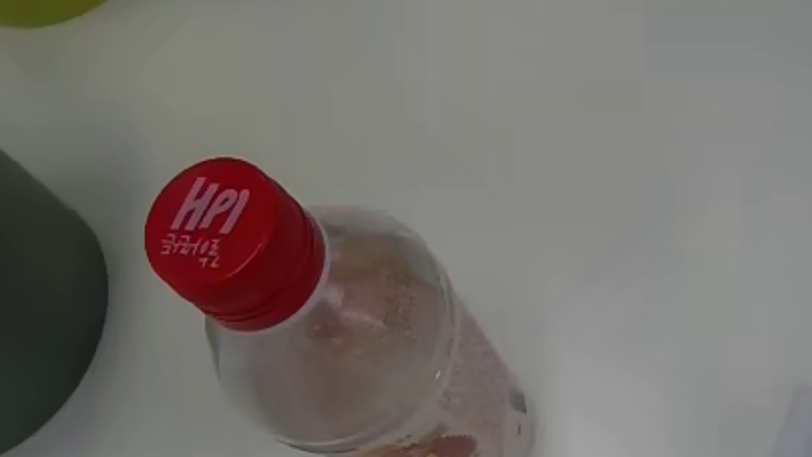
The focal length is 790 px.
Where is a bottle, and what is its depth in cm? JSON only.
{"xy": [350, 335], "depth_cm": 18.8}
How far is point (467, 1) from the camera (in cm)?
41.3
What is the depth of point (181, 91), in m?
0.439
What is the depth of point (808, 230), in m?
0.341
